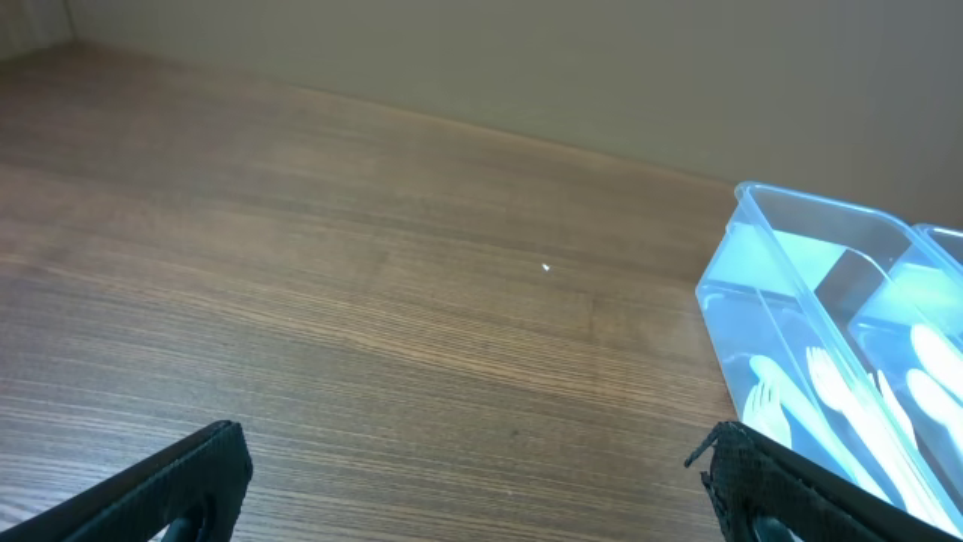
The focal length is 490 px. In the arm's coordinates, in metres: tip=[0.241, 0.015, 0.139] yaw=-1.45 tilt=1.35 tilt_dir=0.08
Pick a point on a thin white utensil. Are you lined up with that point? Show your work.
Thin white utensil: pixel (941, 360)
Where the gripper would land if lowered straight down: below the picture
Gap right in the picture ≈ 0.328 m
Gap up in the picture ≈ 0.161 m
Picture right, in the arm's axes = (cos(yaw), sin(yaw)) = (cos(-1.45), sin(-1.45)) = (0.121, -0.993)
Picture up, in the arm's axes = (-sin(yaw), cos(yaw)) = (0.993, 0.121)
Move = gap right × picture right + gap up × picture up = 0.328 × (0.121, -0.993) + 0.161 × (0.993, 0.121) = (0.200, -0.306) m
Target = tip + move = (0.241, 0.015) + (0.200, -0.306) = (0.441, -0.291) m
Length of the move = √(0.200² + (-0.306)²) = 0.366 m
Lined up (within 0.02 m)? 0.366 ≥ 0.02, so no
